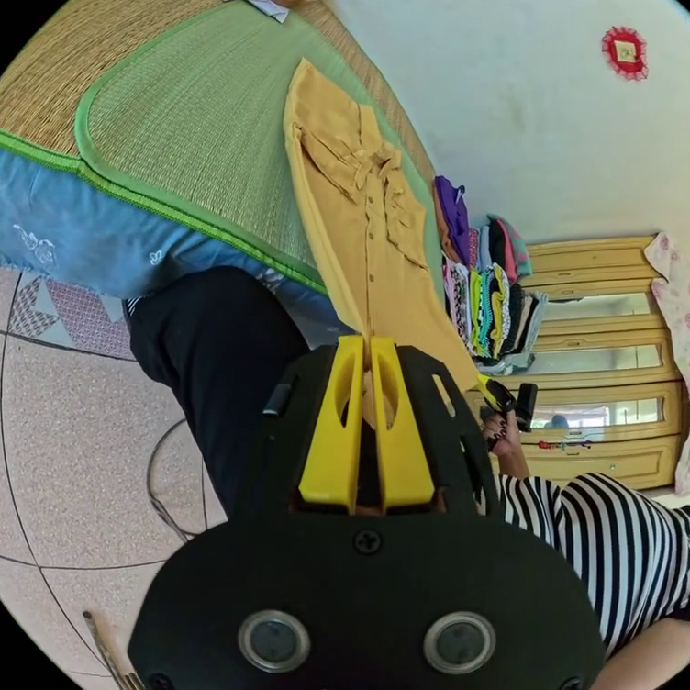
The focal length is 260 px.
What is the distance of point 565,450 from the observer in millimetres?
1426

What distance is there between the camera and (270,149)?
0.375m

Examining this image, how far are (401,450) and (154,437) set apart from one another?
1.013 m

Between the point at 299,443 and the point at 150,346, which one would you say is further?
the point at 150,346

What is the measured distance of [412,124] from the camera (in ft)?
3.457

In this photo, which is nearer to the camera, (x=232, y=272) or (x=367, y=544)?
(x=367, y=544)

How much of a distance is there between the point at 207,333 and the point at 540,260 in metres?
2.528

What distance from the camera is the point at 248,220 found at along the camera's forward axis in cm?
33.9

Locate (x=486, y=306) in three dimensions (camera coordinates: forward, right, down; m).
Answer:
(1.140, 0.698, -0.197)

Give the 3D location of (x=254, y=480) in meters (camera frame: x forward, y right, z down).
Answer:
(0.065, -0.026, 0.038)

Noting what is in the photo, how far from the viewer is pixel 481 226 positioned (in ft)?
5.966

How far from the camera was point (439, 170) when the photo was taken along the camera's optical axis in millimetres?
1362

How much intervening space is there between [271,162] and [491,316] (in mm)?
1143

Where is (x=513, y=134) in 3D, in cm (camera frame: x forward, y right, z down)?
(94.2, 90.9, -119.6)

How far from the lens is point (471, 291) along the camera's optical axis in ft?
3.898

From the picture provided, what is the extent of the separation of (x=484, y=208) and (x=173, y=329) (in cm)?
211.3

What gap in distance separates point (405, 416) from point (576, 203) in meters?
2.334

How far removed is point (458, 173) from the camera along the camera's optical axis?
136.2 cm

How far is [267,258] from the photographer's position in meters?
0.371

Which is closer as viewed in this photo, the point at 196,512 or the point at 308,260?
the point at 308,260

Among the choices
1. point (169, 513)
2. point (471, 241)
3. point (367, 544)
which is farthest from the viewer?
point (471, 241)

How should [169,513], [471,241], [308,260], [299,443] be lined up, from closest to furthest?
[299,443] < [308,260] < [169,513] < [471,241]

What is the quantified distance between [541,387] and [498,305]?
1.152 metres
